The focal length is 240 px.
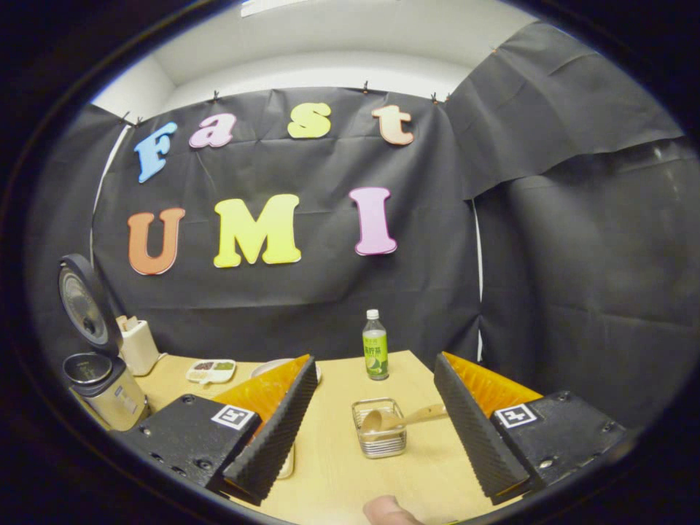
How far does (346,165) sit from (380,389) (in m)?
0.913

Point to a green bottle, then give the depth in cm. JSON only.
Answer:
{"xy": [375, 354], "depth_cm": 53.7}

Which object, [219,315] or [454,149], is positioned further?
[454,149]

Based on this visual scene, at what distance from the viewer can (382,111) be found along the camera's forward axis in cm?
92.8

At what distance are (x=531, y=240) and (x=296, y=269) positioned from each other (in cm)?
82.2

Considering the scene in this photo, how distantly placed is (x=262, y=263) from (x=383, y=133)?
0.835 m

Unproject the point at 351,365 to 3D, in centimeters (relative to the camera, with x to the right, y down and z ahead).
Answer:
(-0.1, 35.6, 65.0)

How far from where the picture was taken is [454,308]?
88.3 cm

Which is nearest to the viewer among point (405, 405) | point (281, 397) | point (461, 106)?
point (281, 397)

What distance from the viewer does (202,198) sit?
2.602ft

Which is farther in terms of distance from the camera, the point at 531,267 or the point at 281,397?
the point at 531,267

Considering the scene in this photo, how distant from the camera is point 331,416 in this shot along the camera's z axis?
1.279 ft

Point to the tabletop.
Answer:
(335, 467)

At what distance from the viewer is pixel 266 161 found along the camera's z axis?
2.786 feet

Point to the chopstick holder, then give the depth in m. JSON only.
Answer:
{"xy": [380, 437], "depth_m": 0.243}

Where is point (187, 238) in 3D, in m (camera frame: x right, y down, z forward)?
(-0.661, -0.111, 0.774)

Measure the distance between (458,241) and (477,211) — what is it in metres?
0.175

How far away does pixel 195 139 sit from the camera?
2.490ft

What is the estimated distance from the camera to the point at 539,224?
1.674 feet

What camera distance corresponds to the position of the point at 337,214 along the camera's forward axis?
892mm
